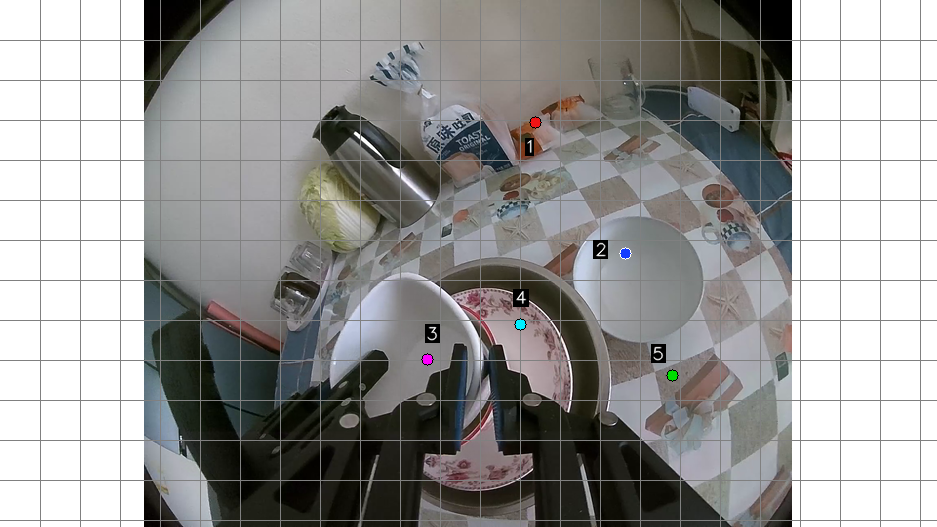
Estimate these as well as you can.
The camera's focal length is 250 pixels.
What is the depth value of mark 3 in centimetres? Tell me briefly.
From the lens, mark 3 is about 16.8 cm away.
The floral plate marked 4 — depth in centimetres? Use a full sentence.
In this image, the depth of the floral plate marked 4 is roughly 21.4 cm.
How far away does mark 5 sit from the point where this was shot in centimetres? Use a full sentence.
The distance from the camera to mark 5 comes out to 15.2 cm.
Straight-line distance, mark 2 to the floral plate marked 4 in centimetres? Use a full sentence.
Measured in 3D, the distance from mark 2 to the floral plate marked 4 is 11.8 cm.
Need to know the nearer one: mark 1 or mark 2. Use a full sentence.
Looking at mark 1 and mark 2, the camera sits closer to mark 2.
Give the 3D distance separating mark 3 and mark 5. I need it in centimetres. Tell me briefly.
Between mark 3 and mark 5, the distance is 20.6 cm.
